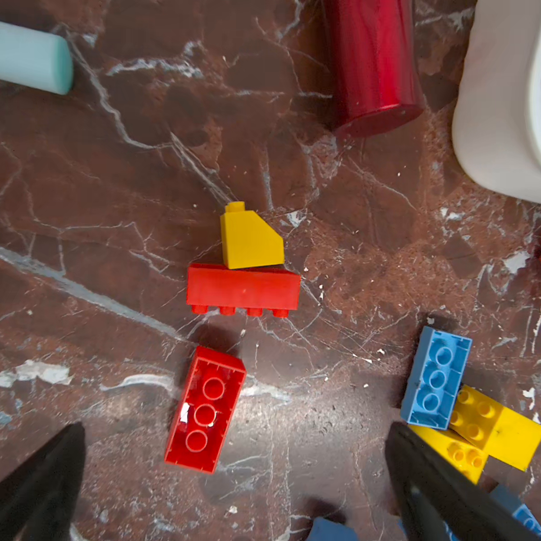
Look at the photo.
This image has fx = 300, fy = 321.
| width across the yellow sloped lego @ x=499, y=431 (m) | 0.030 |
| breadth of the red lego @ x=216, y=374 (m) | 0.032 |
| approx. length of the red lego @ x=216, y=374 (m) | 0.068 |
